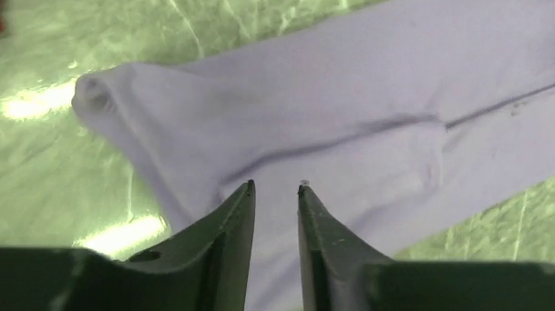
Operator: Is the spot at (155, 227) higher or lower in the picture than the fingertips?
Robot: Lower
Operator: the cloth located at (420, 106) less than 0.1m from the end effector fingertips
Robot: Nope
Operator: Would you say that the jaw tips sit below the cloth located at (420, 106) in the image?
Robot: Yep
